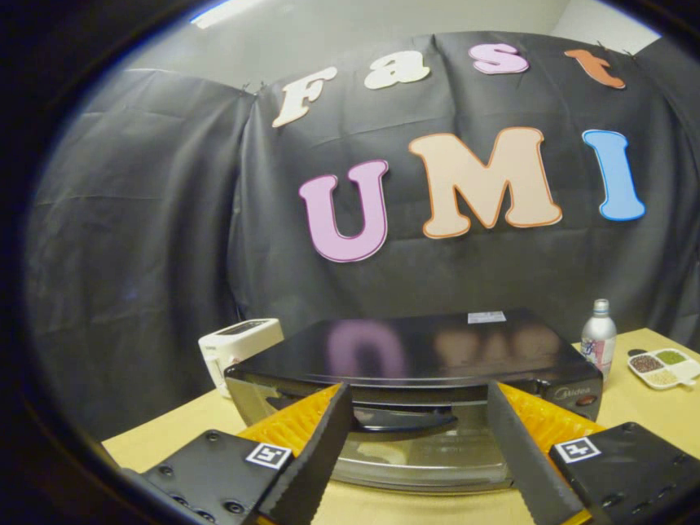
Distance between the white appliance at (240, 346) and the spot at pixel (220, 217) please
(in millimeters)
Around 648 millimeters, point to point.
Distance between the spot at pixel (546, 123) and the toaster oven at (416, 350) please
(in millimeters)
Around 712 millimeters, point to point.
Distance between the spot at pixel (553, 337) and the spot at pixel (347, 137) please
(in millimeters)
Around 783 millimeters, point to point.
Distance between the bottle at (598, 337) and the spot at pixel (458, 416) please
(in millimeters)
Around 307 millimeters, point to point.
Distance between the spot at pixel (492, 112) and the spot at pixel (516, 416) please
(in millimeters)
Around 762 millimeters, point to point.
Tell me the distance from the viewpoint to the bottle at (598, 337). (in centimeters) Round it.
Maybe 25 centimeters.
